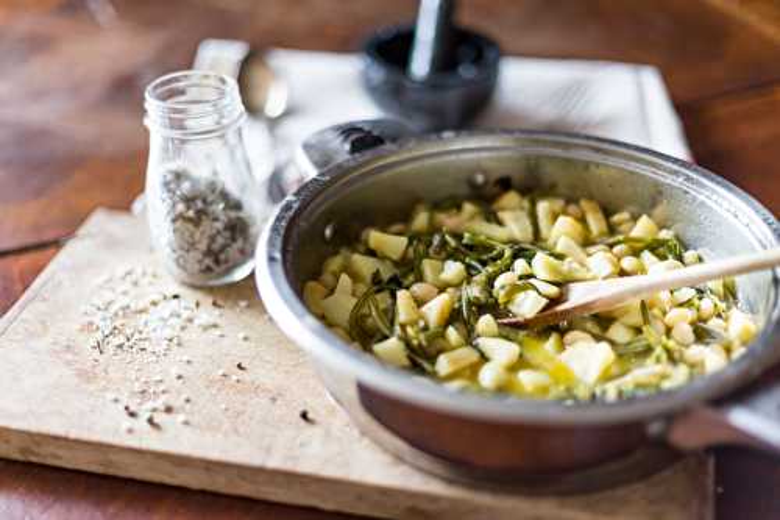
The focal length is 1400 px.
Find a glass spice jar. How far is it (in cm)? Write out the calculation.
Position in the image: (202, 178)
Endpoints: (187, 71), (214, 284)
Size in the image = sqrt((214 - 187)**2 + (284 - 71)**2) = 215 px
Real size ~ 11.6 cm
Depth = focal length * real size / size in the image = 1400 * 11.6 / 215 = 75.5 cm
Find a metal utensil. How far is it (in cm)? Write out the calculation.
Position in the image: (247, 75)
Endpoints: (205, 39), (286, 110)
Size in the image = sqrt((286 - 205)**2 + (110 - 39)**2) = 108 px
Real size ~ 7.4 cm
Depth = focal length * real size / size in the image = 1400 * 7.4 / 108 = 95.9 cm
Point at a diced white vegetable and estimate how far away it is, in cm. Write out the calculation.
Position in the image: (588, 361)
Endpoints: (560, 359), (613, 359)
Size in the image = 613 - 560 = 53 px
Real size ~ 2.5 cm
Depth = focal length * real size / size in the image = 1400 * 2.5 / 53 = 66.0 cm
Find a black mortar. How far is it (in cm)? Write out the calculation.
Position in the image: (439, 85)
Endpoints: (364, 74), (495, 83)
Size in the image = sqrt((495 - 364)**2 + (83 - 74)**2) = 131 px
Real size ~ 8.5 cm
Depth = focal length * real size / size in the image = 1400 * 8.5 / 131 = 90.8 cm
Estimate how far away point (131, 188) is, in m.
0.873
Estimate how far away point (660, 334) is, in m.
0.686
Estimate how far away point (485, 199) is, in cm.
78.4
